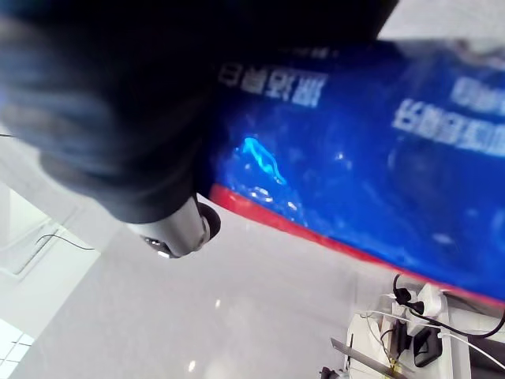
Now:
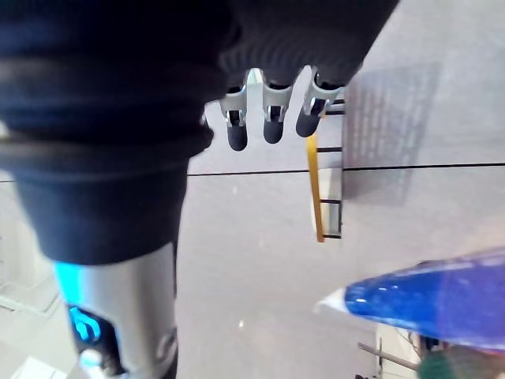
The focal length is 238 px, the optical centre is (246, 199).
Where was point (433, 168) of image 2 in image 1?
hidden
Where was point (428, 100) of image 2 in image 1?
hidden
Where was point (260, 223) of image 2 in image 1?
hidden
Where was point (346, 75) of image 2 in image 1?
on the gripper
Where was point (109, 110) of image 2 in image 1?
on the gripper
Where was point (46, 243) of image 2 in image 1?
on the gripper
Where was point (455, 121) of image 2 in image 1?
hidden
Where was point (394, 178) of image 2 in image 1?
hidden
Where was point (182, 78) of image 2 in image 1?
on the gripper
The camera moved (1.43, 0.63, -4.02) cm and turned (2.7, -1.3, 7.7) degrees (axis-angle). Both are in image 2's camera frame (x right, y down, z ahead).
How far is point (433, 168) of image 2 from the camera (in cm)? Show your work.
Match in image 1: hidden, so can't triangulate
Depth by eye ≈ 44.1 cm
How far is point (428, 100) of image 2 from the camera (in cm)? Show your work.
Match in image 1: hidden, so can't triangulate
Depth by eye ≈ 37.6 cm
